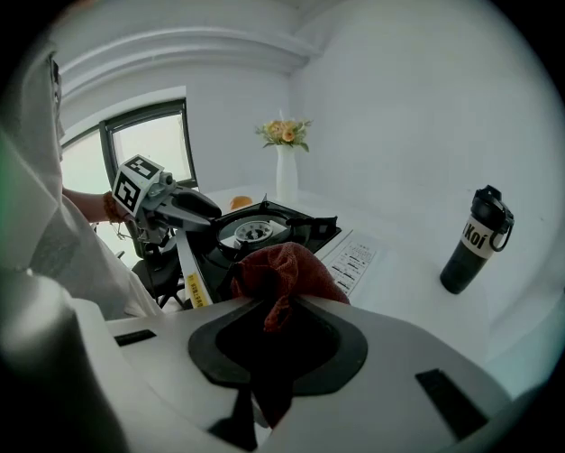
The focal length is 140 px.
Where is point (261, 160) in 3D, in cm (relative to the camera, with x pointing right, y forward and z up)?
(-22.1, 136.5, 71.4)

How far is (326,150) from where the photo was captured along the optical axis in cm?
105.0

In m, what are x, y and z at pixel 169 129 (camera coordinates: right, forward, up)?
(-1.178, 0.985, 1.025)

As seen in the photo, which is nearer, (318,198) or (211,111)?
(318,198)

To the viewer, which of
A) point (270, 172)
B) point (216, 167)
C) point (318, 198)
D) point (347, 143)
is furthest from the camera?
point (270, 172)

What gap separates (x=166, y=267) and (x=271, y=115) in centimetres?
171.5

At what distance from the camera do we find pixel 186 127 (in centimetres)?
104.5

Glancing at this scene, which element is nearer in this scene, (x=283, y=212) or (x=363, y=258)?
(x=363, y=258)

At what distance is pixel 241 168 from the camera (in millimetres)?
1294

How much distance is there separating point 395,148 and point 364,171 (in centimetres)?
25.6

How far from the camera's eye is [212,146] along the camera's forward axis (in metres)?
1.06

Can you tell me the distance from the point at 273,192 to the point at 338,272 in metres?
0.66

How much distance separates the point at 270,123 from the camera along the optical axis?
447 millimetres

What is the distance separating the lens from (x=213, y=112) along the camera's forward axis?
2.985 ft

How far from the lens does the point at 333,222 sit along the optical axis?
0.22m

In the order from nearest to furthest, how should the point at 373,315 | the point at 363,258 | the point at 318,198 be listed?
the point at 373,315 → the point at 363,258 → the point at 318,198

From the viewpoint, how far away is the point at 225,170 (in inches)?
48.29

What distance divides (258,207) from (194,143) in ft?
3.87

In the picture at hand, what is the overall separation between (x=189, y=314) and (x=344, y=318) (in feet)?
0.29

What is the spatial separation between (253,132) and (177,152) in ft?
2.86

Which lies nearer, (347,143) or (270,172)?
(347,143)

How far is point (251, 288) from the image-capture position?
0.10 metres

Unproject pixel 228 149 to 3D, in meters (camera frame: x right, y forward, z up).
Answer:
(-0.515, 1.146, 0.742)
